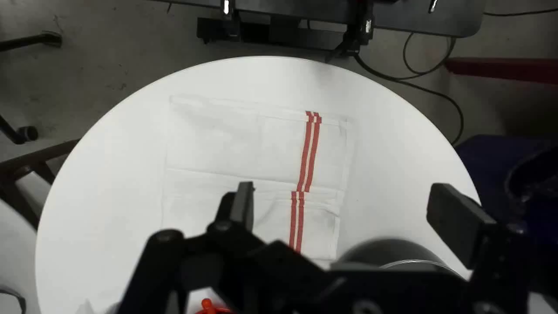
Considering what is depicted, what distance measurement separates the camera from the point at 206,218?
61.7 cm

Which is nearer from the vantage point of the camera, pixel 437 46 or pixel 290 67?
pixel 290 67

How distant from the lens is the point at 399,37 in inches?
49.47

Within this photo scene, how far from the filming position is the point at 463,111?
133.8 cm

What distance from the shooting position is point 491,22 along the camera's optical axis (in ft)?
4.12

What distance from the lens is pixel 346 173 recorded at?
607mm

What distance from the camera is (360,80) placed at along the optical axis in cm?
56.9

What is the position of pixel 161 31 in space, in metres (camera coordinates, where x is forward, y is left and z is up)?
(1.221, 0.452, 0.483)

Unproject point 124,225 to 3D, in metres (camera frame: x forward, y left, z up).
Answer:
(0.613, 0.299, -0.129)

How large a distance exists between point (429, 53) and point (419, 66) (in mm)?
63

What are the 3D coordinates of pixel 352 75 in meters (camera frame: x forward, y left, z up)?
(0.566, -0.128, 0.146)

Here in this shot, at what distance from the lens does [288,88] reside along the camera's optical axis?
571mm

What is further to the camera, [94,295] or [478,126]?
[478,126]

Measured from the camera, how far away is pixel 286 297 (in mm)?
82

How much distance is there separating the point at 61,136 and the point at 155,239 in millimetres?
1462

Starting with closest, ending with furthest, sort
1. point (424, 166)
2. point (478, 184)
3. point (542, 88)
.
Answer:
point (424, 166)
point (478, 184)
point (542, 88)

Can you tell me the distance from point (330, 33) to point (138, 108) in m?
0.82

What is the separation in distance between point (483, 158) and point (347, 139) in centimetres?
82.4

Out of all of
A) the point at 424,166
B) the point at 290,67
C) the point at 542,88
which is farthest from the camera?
the point at 542,88

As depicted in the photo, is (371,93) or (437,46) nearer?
(371,93)

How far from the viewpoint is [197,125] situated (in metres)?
0.58

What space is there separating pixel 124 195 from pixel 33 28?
104.4 centimetres

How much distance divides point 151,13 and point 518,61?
1.24m
